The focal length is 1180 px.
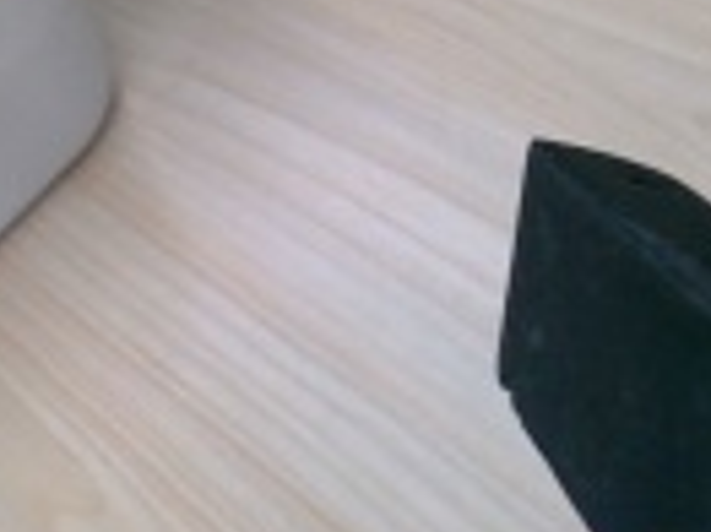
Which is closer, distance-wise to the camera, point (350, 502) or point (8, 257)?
point (350, 502)

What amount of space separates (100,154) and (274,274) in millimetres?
67

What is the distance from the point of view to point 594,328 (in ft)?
0.311

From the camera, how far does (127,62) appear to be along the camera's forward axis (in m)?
0.346

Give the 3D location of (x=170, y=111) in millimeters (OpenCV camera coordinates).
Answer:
(-53, -44, 334)

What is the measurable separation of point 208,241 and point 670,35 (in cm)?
12.8

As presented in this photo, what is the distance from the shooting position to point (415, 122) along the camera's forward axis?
1.050ft

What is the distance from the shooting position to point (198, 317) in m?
0.302

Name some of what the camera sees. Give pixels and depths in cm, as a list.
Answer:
- white bin [8,62]: 27.6 cm

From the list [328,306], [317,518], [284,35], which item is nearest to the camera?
[317,518]

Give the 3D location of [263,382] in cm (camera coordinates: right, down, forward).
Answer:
(-2.3, 2.8, 29.1)

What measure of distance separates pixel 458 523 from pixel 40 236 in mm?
134

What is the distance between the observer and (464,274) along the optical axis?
297 mm

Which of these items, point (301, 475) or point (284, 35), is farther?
point (284, 35)

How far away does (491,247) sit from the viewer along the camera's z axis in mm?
299

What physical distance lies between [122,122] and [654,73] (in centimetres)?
14.0

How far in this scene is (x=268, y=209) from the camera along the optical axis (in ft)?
1.031

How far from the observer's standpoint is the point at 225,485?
0.281 m
